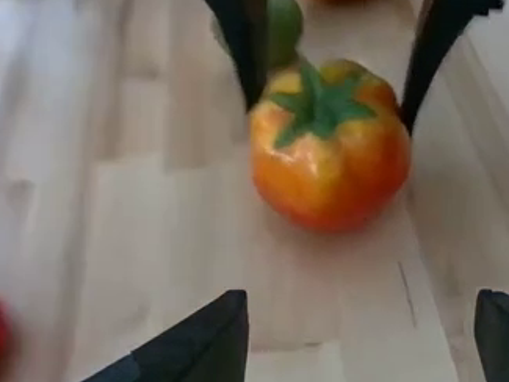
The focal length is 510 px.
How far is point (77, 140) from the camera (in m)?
0.333
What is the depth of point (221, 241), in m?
0.269
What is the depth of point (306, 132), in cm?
21.9
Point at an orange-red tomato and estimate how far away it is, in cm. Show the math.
Location: (329, 132)
Endpoints: (326, 63), (334, 231)
Span in pixels = sqrt((334 - 326)^2 + (231 - 63)^2) = 168 px
Real span: about 7.8 cm
Distance = focal length * real span / span in pixels = 510 * 7.8 / 168 = 23.7 cm
